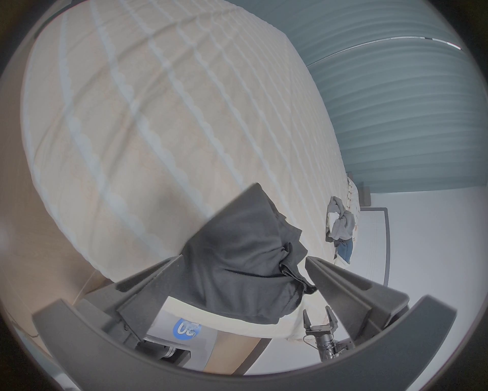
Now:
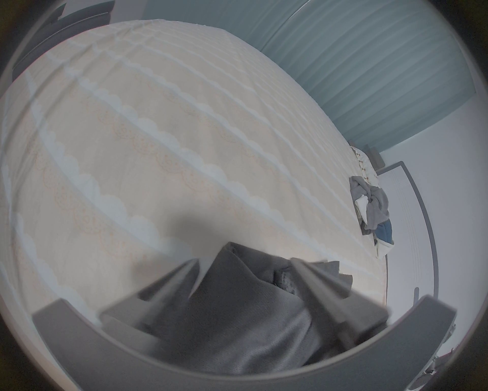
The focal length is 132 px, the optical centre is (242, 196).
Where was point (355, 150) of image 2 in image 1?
[350, 181]
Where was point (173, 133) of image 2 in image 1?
[247, 123]
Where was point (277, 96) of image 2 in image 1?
[303, 118]
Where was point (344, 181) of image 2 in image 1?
[325, 196]
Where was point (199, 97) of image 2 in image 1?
[261, 106]
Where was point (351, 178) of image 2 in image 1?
[332, 197]
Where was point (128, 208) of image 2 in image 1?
[225, 149]
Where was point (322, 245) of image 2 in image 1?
[294, 219]
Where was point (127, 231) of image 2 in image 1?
[222, 158]
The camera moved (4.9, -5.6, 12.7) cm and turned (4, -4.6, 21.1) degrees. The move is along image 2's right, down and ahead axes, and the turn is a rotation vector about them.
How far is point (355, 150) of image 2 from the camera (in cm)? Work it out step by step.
Same point in image 1: (350, 181)
Lens distortion: too large to triangulate
Depth by eye ≈ 97.4 cm
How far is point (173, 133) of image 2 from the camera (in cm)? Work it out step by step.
Same point in image 1: (247, 123)
Lens distortion: too large to triangulate
Depth by eye ≈ 11.5 cm
